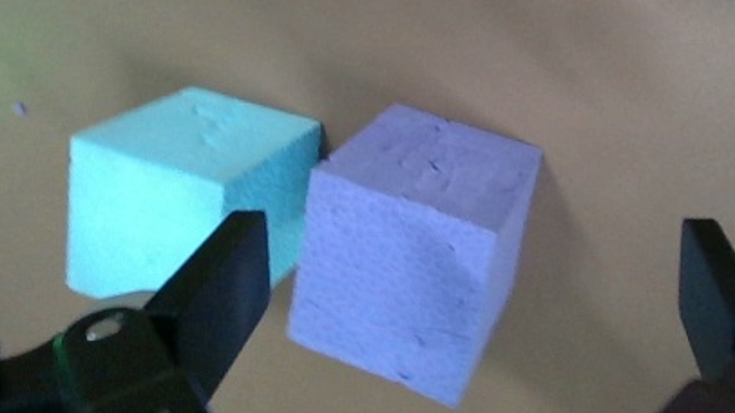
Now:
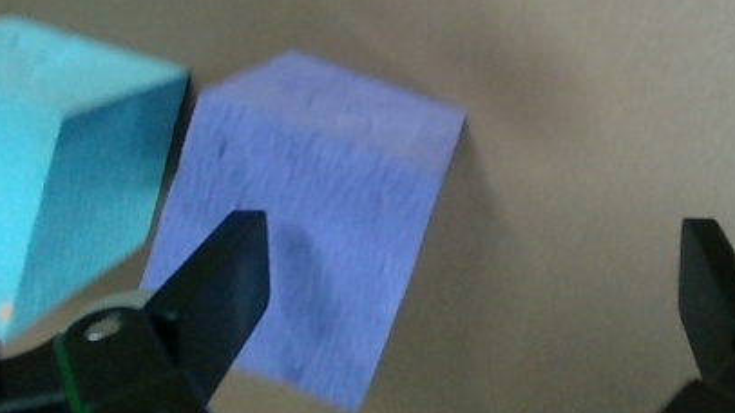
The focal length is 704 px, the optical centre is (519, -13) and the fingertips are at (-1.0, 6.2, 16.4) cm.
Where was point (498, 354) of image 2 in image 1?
[594, 349]
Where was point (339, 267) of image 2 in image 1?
[429, 298]
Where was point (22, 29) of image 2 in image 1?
[200, 97]
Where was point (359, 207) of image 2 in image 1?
[438, 254]
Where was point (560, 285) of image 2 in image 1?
[639, 291]
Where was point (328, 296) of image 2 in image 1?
[424, 319]
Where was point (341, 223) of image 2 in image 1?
[426, 265]
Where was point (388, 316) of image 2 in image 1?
[470, 336]
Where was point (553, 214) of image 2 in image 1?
[626, 231]
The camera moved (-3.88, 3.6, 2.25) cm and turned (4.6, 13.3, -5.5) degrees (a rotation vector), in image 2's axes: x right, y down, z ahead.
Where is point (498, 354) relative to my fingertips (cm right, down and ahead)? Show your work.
Match in image 1: (594, 349)
Lens distortion: small
Without the rotation = (594, 349) rotated by (-4.6, -13.3, 5.5) degrees = (390, 425)
Disparity in x = 390 - 498 = -108 px
Pixels from centre = 390 - 519 = -129 px
Depth = (focal length · move right - pixels from centre · move ahead) / disparity = (704 · (-3.88) - (-129) · 2.25) / (-108) = (-2731.52 - (-290.25)) / (-108) = -2441.27 / (-108) = 22.6 cm
Right of the camera = (x - centre x) · depth / focal length = (498 - 519) · 22.6 / 704 = -0.7 cm
Down from the camera = (y - centre y) · depth / focal length = (354 - (-13)) · 22.6 / 704 = 11.8 cm
Offset = (right, down, depth) - fingertips = (-0.7, 11.8, 22.6) - (-1.0, 6.2, 16.4) = (0.3, 5.6, 6.2) cm
If I closed now, would that point be between the fingertips? no
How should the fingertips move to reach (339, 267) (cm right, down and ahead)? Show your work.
Match in image 1: (429, 298)
Lens distortion: small
Without the rotation = (429, 298) rotated by (-4.6, -13.3, 5.5) degrees = (210, 372)
Disparity in x = 210 - 339 = -129 px
Pixels from centre = 210 - 519 = -309 px
Depth = (focal length · move right - pixels from centre · move ahead) / disparity = (704 · (-3.88) - (-309) · 2.25) / (-129) = (-2731.52 - (-695.25)) / (-129) = -2036.27 / (-129) = 15.8 cm
Right of the camera = (x - centre x) · depth / focal length = (339 - 519) · 15.8 / 704 = -4.0 cm
Down from the camera = (y - centre y) · depth / focal length = (267 - (-13)) · 15.8 / 704 = 6.3 cm
Offset = (right, down, depth) - fingertips = (-4.0, 6.3, 15.8) - (-1.0, 6.2, 16.4) = (-3.0, 0.1, -0.6) cm
If I closed now, would that point be between the fingertips? maybe
